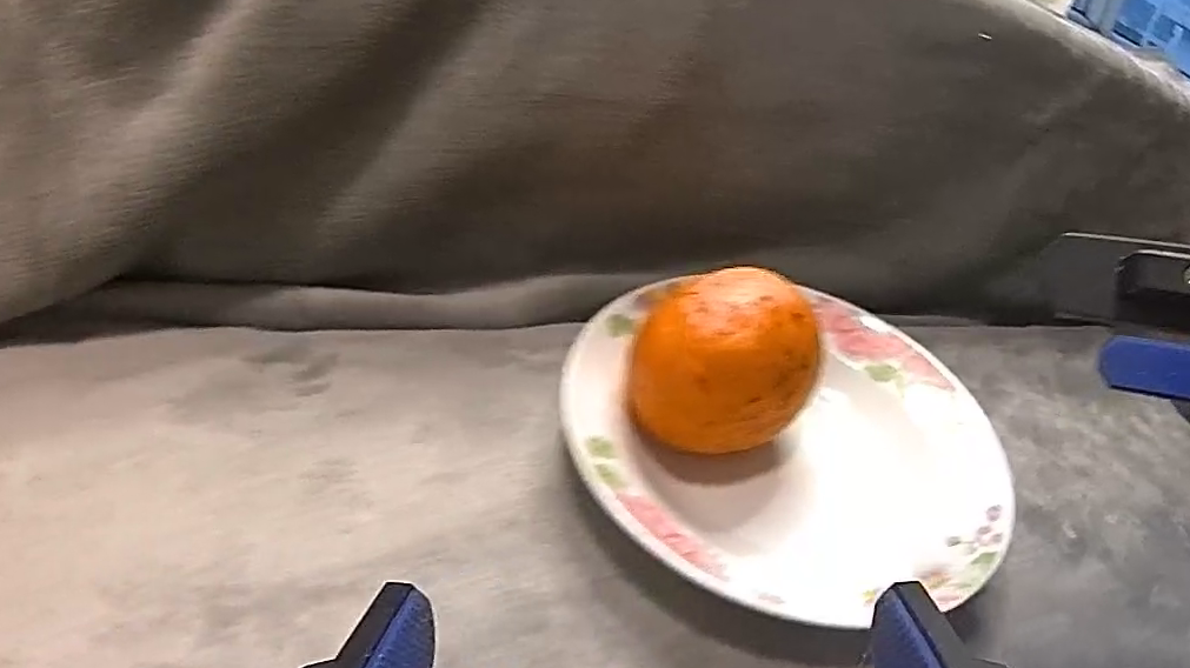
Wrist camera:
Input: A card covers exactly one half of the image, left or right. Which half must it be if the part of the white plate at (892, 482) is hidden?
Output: right
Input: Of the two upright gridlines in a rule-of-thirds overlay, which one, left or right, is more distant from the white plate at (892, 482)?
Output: left
